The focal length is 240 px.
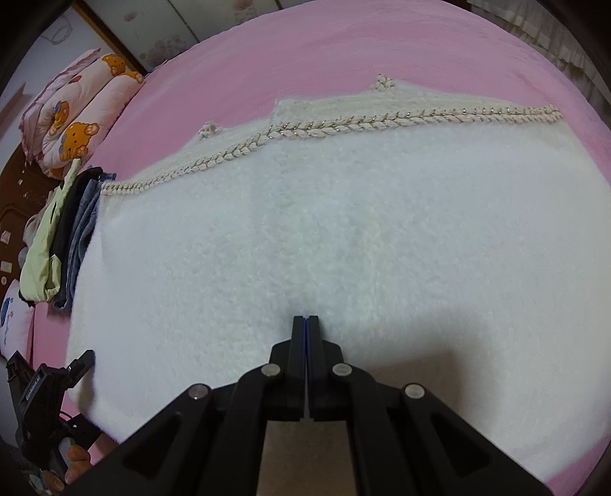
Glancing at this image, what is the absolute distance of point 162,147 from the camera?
0.29m

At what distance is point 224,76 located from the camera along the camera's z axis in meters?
0.32

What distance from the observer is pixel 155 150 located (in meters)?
0.30

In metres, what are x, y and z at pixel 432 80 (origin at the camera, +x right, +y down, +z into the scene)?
(0.138, -0.203, 0.173)

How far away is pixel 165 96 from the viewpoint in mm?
427

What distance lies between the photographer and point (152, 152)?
297mm

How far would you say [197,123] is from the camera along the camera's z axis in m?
0.28

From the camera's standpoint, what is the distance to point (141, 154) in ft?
1.03

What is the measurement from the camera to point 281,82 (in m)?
0.25

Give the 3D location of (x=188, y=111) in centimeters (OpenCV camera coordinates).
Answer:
(-20.6, -26.5, 30.9)

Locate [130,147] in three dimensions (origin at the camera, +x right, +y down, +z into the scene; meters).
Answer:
(-0.384, -0.253, 0.360)

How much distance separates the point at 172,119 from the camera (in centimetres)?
32.2
